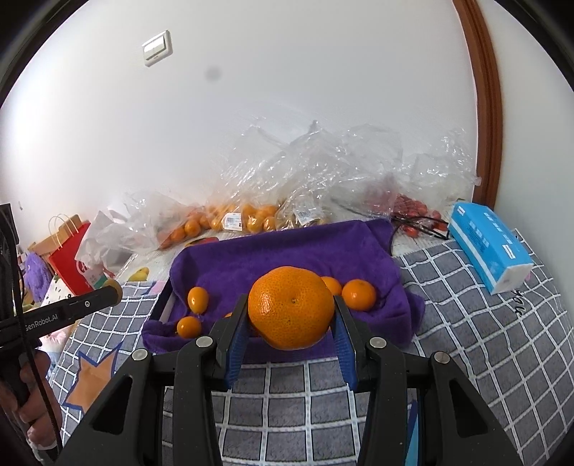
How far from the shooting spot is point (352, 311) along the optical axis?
24.0cm

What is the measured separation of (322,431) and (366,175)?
347 mm

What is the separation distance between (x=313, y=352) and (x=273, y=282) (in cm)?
14.5

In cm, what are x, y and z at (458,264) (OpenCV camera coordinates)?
(24.7, 2.9, 25.7)

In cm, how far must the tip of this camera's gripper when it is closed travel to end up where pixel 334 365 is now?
12.6

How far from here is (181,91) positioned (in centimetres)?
38.4

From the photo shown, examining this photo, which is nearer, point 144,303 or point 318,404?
point 318,404

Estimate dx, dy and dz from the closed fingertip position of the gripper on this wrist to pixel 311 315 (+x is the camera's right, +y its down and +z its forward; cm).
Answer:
(0.8, -0.5, -3.3)

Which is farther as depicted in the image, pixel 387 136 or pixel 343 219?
pixel 343 219

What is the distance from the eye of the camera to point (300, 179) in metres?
0.415

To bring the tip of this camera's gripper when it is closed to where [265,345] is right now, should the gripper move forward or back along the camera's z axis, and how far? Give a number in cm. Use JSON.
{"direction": "forward", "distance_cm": 7.8}

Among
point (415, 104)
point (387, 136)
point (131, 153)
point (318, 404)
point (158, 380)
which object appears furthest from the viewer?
point (131, 153)

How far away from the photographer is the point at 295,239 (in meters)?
0.375

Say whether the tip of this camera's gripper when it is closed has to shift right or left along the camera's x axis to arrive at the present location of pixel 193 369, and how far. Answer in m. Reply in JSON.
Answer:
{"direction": "left", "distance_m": 0.033}

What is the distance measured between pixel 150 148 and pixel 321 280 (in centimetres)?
59.9

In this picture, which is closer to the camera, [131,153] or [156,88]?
[156,88]

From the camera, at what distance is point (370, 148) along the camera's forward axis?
26.9 centimetres

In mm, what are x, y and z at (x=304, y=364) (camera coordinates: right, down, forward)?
(14, 129, 213)

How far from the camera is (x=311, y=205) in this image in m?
0.399

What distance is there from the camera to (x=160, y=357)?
6.7 centimetres

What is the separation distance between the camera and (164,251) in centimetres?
46.1

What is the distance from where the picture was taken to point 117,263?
1.736 ft

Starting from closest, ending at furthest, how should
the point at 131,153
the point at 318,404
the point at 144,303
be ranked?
the point at 318,404 → the point at 144,303 → the point at 131,153

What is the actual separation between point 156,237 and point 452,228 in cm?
59.4

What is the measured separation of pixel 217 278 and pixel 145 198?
23.4 cm

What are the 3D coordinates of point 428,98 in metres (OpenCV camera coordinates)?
(0.313, -0.335, 0.350)

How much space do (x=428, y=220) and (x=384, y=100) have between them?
275mm
